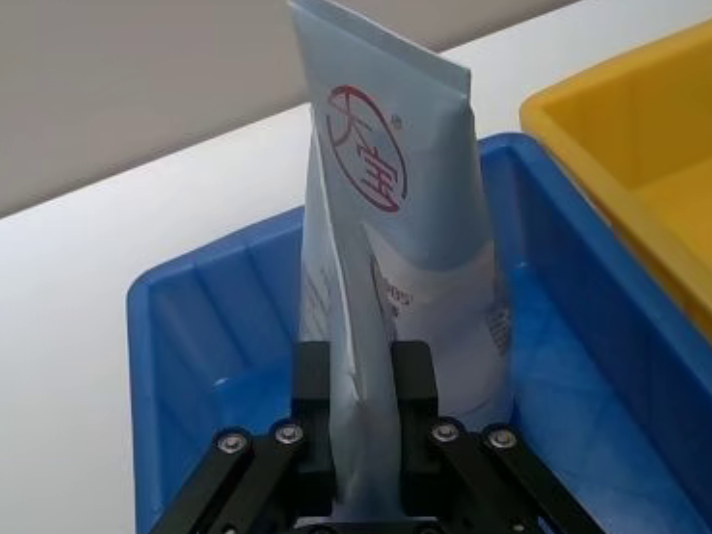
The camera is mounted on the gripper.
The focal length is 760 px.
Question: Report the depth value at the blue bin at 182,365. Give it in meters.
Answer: 0.319 m

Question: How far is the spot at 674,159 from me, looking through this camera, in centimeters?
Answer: 37.3 cm

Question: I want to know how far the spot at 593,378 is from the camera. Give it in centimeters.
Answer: 30.9 cm

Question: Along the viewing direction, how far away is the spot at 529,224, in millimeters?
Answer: 333 mm

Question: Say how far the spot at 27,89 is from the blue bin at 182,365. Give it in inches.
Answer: 9.6 in

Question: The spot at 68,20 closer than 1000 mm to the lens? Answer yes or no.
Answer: yes

